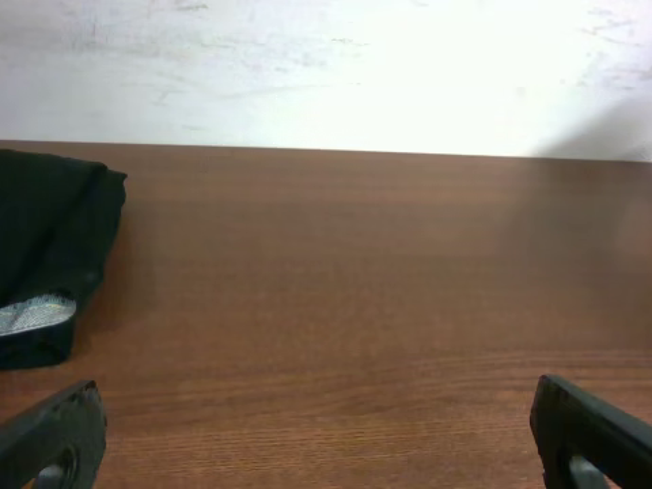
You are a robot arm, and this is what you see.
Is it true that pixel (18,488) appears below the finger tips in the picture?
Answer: Yes
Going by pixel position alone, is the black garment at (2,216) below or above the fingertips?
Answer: Above
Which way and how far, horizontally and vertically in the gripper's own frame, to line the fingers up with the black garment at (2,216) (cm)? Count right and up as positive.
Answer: (-23.1, -4.8)
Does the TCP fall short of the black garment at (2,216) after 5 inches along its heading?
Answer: Yes
